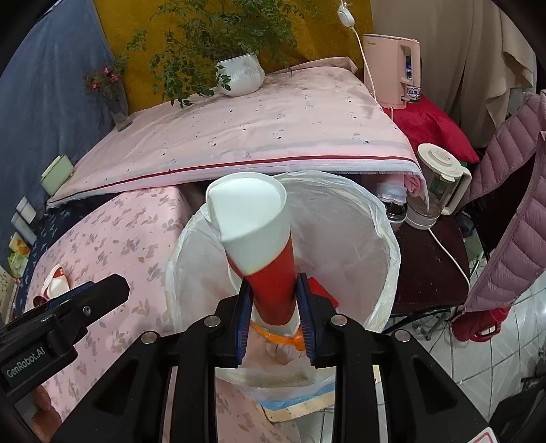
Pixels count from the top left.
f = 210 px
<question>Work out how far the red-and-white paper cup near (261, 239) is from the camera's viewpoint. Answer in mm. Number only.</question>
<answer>82</answer>
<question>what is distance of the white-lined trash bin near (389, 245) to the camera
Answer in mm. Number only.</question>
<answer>184</answer>
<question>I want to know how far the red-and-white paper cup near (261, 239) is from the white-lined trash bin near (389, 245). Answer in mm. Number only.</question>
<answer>156</answer>
